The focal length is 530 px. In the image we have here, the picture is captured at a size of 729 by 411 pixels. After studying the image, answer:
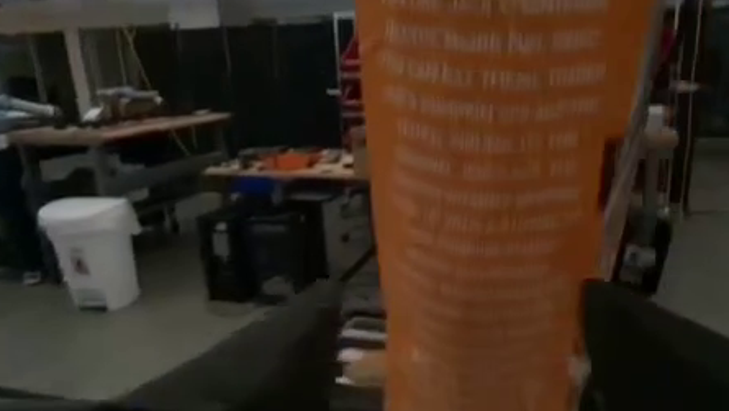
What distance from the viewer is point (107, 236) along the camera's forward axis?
3.256m

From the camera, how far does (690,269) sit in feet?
10.284

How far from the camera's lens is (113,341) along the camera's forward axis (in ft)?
9.853

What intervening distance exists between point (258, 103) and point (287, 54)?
518mm

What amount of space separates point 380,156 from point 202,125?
440.6cm

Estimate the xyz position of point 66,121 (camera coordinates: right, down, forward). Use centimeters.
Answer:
(-209.8, -59.2, 401.8)

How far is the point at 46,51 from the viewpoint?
5322mm

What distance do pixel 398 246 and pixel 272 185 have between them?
11.334ft

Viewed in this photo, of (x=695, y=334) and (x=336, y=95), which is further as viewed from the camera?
(x=336, y=95)

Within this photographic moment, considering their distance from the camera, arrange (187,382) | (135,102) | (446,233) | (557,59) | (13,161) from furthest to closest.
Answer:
1. (135,102)
2. (13,161)
3. (446,233)
4. (557,59)
5. (187,382)

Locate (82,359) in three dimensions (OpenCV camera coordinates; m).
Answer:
(-1.423, 0.787, 2.851)

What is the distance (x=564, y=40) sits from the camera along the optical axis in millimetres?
94

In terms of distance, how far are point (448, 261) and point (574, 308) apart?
1.34 inches

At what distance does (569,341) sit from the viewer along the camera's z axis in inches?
5.09

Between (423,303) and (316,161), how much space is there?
3.261 meters

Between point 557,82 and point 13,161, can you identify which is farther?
point 13,161

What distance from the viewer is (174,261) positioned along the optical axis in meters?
4.137

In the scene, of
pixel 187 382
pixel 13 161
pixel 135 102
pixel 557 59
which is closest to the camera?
pixel 187 382

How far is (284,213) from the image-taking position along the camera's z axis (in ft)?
10.920

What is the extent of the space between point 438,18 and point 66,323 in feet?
12.079

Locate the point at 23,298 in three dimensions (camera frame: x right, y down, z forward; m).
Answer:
(-2.175, 0.603, 3.648)

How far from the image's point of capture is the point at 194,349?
2.852 metres

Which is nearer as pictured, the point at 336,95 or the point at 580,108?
the point at 580,108
